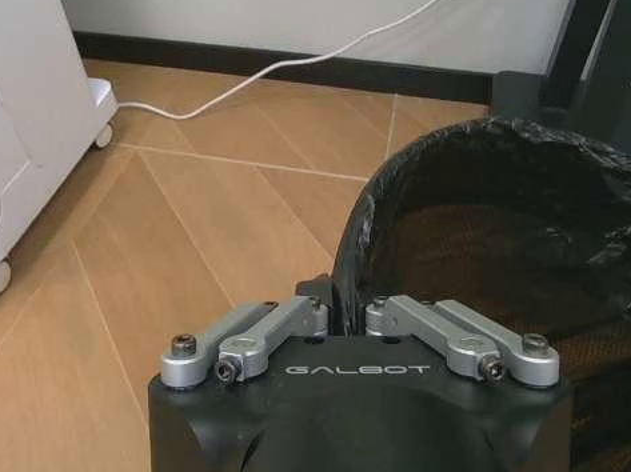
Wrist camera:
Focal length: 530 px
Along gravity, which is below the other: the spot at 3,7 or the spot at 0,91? spot at 0,91
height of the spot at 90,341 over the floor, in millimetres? 0
